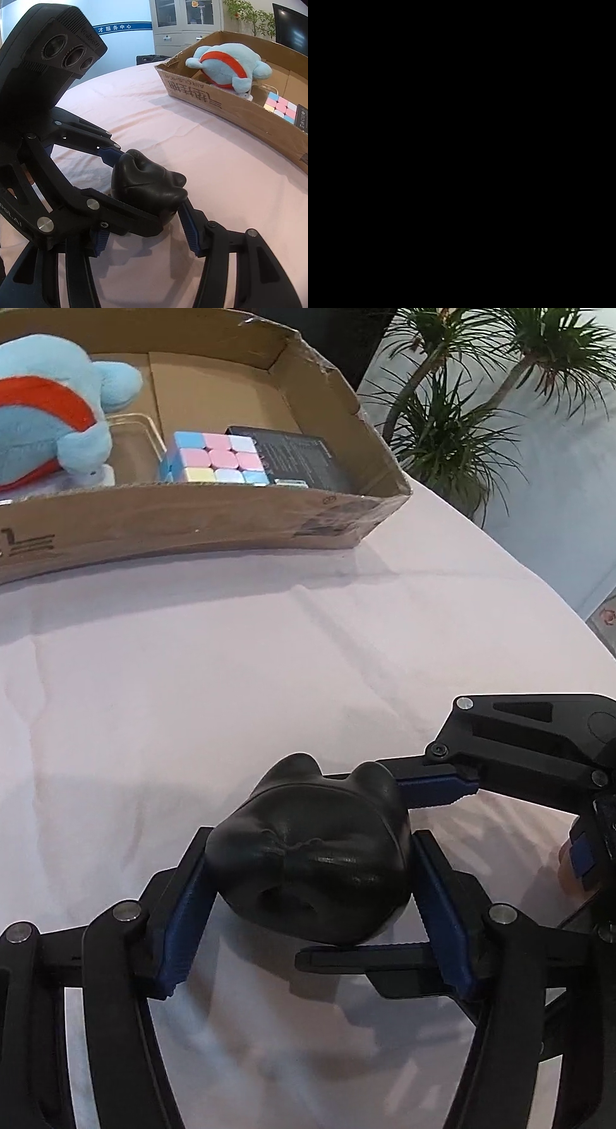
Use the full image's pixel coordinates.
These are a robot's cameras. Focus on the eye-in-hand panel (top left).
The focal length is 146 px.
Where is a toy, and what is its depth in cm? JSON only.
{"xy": [144, 182], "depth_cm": 8.8}
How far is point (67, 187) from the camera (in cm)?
6.4
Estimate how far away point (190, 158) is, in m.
0.189
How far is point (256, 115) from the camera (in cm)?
16.7
